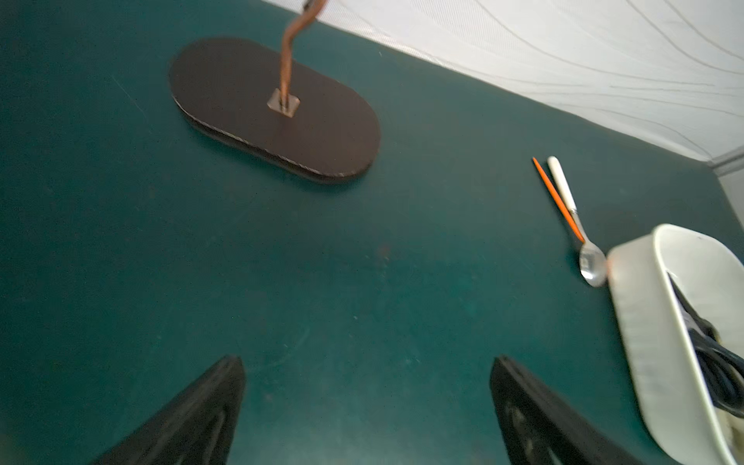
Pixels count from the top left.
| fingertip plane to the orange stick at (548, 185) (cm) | 28.9 |
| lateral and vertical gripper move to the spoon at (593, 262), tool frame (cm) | right by 29.0 and down by 10.3 |
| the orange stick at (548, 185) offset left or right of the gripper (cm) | right by 25.5 |
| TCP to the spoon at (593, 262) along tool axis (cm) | 21.6 |
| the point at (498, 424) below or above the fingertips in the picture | below |
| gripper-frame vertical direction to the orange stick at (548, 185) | down |
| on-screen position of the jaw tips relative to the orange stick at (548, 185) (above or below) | below |
